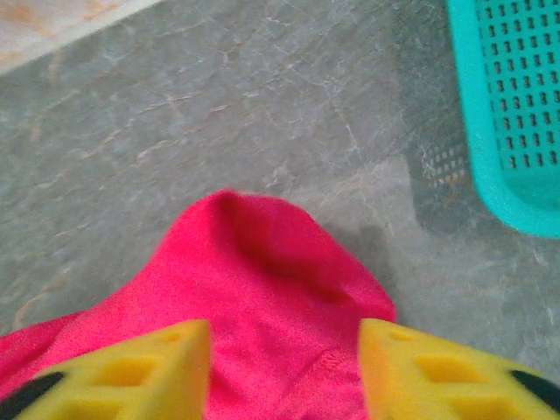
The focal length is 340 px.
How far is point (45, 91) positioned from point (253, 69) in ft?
0.783

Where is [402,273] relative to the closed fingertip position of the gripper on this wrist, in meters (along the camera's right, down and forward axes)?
(0.093, 0.017, 0.177)

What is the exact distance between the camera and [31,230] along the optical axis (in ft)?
1.176

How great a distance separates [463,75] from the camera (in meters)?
0.173

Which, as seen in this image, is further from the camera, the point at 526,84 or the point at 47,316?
the point at 47,316

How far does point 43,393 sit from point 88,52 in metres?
0.397

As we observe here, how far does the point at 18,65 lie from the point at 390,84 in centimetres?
40.5

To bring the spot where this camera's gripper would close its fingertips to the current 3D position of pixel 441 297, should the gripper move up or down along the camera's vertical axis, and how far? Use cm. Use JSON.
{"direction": "down", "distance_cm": 3.4}

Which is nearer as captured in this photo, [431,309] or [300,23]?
[431,309]

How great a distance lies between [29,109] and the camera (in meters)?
0.373

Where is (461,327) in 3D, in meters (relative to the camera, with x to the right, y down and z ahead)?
(0.135, 0.091, 0.257)

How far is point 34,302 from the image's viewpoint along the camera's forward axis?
0.350 meters

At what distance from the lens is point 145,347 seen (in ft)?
0.242

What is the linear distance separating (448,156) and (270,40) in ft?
0.613

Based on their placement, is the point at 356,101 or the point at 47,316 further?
the point at 47,316

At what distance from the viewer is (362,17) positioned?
29.5 centimetres

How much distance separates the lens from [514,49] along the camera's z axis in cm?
26.1

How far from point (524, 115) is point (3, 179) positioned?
507 mm

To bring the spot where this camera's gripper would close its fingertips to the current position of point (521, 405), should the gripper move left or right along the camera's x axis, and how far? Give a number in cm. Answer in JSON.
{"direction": "right", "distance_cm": 3.8}

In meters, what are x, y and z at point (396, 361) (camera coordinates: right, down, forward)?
(0.023, 0.031, 0.068)

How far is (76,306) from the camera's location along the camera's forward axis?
1.107 ft

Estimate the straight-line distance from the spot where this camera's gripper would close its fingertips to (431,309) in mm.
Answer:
209

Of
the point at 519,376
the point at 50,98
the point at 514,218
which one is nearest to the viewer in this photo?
the point at 519,376

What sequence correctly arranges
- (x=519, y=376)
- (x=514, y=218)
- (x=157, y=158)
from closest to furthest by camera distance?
(x=519, y=376)
(x=514, y=218)
(x=157, y=158)

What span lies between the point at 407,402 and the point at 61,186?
0.392 m

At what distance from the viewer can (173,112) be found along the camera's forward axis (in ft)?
1.085

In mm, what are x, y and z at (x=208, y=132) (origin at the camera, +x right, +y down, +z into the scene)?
(-70, -70, 320)
